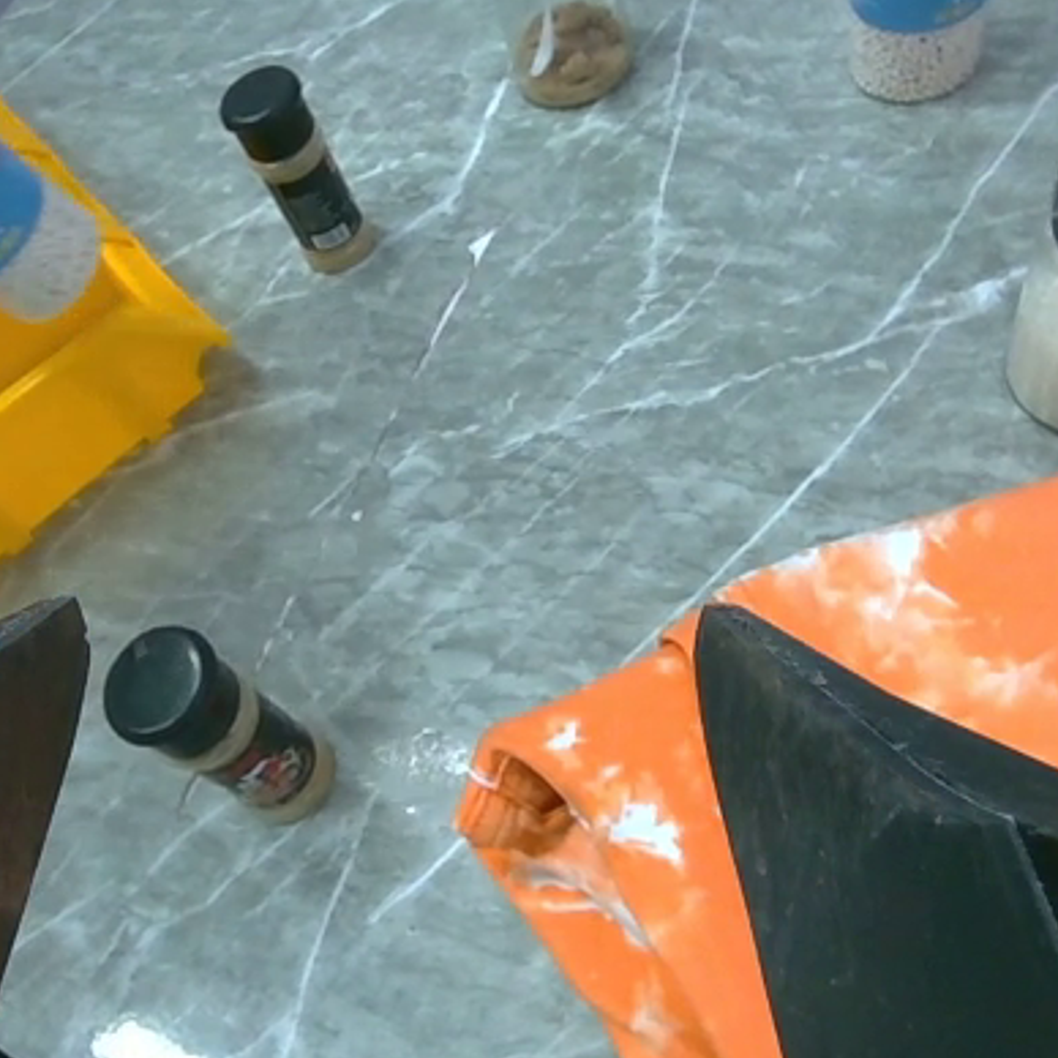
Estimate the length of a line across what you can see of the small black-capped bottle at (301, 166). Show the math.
Actual size ≈ 10.9 cm
Edge pixels: (246, 77), (359, 260)
Size in pixels = sqrt((359 - 246)^2 + (260 - 77)^2) = 215 px
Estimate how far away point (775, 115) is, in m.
0.530
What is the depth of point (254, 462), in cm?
52.1
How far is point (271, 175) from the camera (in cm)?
51.7
